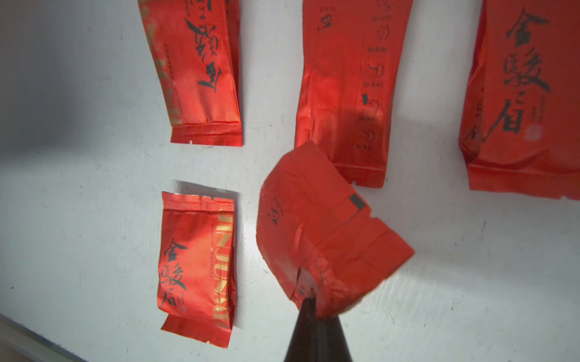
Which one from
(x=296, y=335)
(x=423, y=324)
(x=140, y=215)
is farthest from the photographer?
(x=140, y=215)

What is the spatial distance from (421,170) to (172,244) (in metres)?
0.16

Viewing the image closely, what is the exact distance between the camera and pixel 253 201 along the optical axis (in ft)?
0.45

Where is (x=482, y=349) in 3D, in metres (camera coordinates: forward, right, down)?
(0.120, 0.109, 0.090)

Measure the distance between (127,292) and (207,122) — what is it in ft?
0.56

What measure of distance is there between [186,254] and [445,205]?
0.16m

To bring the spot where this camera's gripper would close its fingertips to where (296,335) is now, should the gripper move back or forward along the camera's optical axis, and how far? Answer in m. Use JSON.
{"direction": "back", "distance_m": 0.027}

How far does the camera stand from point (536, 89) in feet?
0.27

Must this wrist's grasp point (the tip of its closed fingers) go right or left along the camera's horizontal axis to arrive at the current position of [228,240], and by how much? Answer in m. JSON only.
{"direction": "left", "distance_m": 0.053}

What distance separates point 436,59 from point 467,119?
3.2 cm

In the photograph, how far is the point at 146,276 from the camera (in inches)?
6.94

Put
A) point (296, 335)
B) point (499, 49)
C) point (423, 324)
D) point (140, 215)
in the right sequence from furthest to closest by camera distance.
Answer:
point (140, 215) > point (423, 324) > point (499, 49) > point (296, 335)

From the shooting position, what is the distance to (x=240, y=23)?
12.1cm

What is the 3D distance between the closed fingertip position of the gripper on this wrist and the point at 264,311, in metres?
0.07

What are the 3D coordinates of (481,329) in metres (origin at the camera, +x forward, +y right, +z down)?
(0.118, 0.107, 0.078)

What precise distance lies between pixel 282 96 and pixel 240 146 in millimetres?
40

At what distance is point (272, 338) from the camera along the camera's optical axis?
0.507 ft

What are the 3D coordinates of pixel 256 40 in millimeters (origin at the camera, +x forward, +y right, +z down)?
(120, -25, -81)

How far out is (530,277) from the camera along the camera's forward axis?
10.8cm

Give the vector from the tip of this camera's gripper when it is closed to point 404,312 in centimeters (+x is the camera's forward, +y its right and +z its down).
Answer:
(3.3, 6.1, 2.2)

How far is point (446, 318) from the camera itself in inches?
4.79

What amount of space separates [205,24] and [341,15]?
0.07 meters

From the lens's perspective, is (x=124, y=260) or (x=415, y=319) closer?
(x=415, y=319)

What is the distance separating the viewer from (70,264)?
19.8 cm

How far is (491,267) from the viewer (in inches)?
4.39

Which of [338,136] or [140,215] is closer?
[338,136]

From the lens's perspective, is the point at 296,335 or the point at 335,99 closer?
the point at 296,335
